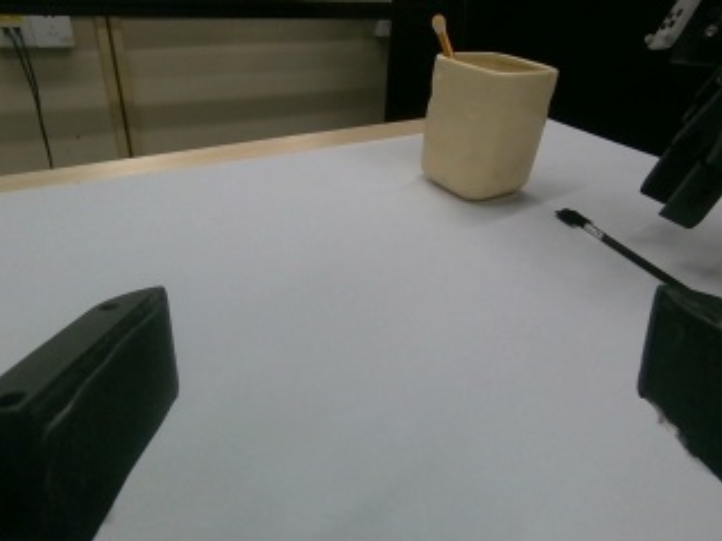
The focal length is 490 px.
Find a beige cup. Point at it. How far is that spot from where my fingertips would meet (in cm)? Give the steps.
Where the fingertips would meet: pixel (400, 305), depth ≈ 11.4 cm
Beige cup: pixel (492, 89), depth ≈ 37.8 cm
Ahead = object depth - fingertip depth = 37.8 - 11.4 = 26.4 cm
Right of the fingertips ≈ 9.4 cm
Down from the fingertips ≈ -14.9 cm
Total distance = √(ahead² + right² + down²) = √(26.4² + 9.4² + (-14.9)²) = 31.7 cm
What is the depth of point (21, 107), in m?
1.225
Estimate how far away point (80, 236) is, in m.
0.335
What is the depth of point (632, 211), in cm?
44.6
